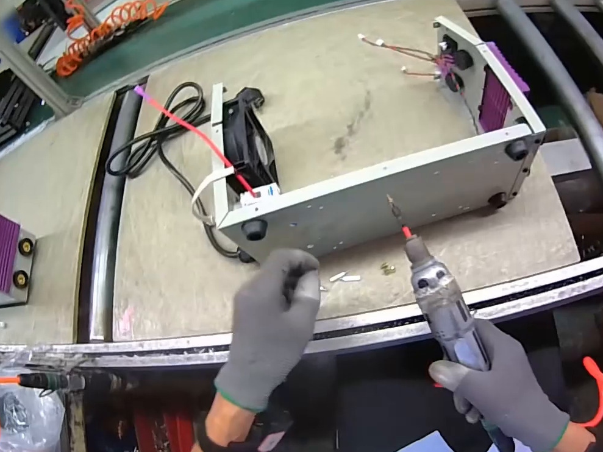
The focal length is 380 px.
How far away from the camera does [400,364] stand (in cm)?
52.4

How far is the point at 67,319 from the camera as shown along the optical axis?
22.83 inches

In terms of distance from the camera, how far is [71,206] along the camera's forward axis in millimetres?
684

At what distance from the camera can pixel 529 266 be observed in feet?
1.324

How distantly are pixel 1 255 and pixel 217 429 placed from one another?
59.5 centimetres

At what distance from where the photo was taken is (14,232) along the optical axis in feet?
2.003

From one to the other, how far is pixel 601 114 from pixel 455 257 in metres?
0.920

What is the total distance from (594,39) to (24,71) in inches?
54.47

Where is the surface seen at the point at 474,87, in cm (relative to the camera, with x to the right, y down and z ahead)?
(23.1, -19.0, 44.3)

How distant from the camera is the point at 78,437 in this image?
49.0 cm

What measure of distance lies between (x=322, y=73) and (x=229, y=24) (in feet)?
1.188

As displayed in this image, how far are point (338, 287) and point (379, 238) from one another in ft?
0.278

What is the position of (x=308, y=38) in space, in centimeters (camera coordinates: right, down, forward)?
(0.7, -37.3, 68.2)

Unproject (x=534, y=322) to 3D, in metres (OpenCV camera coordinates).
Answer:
(0.416, 0.176, 0.566)

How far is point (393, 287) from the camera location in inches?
17.64

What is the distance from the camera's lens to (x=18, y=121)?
0.908m

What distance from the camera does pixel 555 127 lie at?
1.019 metres
